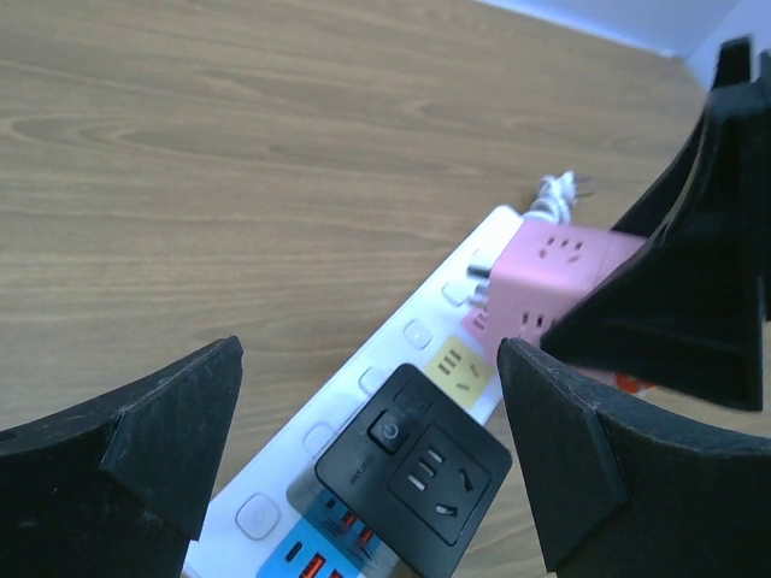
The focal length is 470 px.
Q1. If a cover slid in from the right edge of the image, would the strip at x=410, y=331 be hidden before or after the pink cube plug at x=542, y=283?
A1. after

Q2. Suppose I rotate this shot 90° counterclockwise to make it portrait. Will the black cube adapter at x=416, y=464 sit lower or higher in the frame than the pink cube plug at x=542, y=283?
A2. lower

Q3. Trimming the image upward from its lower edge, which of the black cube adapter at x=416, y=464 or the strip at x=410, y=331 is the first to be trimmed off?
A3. the black cube adapter

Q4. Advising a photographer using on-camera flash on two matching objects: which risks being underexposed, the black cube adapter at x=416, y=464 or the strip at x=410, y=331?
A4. the strip

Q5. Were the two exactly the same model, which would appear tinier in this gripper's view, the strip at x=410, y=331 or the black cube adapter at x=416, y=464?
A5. the strip

